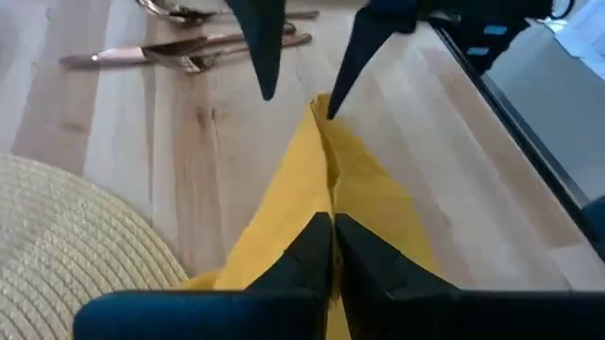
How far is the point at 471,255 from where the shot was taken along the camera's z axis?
0.240m

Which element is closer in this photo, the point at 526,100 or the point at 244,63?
the point at 244,63

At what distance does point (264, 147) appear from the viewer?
0.250 meters

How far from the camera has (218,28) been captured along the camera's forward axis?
12.70 inches

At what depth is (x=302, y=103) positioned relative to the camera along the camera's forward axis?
0.291m

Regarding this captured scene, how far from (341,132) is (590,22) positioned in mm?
3071

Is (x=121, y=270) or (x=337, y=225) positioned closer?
(x=337, y=225)

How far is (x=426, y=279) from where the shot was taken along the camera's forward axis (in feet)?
0.200

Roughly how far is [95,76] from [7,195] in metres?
0.115

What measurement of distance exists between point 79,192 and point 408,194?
0.240 metres

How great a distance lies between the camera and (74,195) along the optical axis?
0.193m

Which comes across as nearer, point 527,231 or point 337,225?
point 337,225

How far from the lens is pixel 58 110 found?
22.5cm

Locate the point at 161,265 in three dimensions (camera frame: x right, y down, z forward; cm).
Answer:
(-8.6, 5.6, 18.3)

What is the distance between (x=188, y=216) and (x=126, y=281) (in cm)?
5.1

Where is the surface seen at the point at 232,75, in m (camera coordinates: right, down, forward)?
(-0.069, -0.093, 0.289)

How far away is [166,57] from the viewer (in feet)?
0.918

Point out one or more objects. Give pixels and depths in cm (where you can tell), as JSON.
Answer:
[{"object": "napkin", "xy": [324, 193]}, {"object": "cutlery", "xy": [189, 52], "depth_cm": 29.0}]
